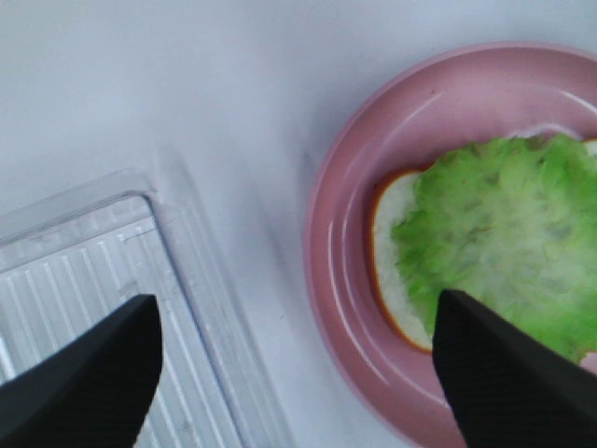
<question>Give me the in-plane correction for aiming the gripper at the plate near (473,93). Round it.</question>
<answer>Depth aside, aligning with the plate near (473,93) needs a move of 9 cm to the right and 4 cm up.</answer>
